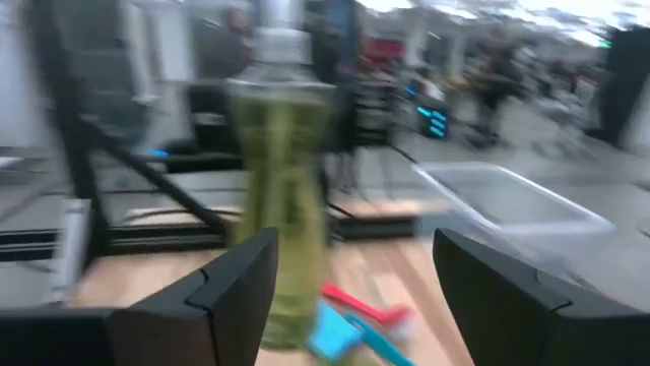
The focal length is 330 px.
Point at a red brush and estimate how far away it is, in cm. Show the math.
Pixel: (393, 318)
Endpoints: (331, 300), (411, 325)
Size in the image = sqrt((411 - 331)^2 + (325 - 300)^2) = 84 px
True size: about 11.7 cm
Distance = focal length * true size / size in the image = 330 * 11.7 / 84 = 46.0 cm
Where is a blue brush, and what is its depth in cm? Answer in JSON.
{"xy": [337, 336], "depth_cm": 41.5}
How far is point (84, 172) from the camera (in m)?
0.517
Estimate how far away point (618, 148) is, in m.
4.900
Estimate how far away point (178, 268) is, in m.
0.551
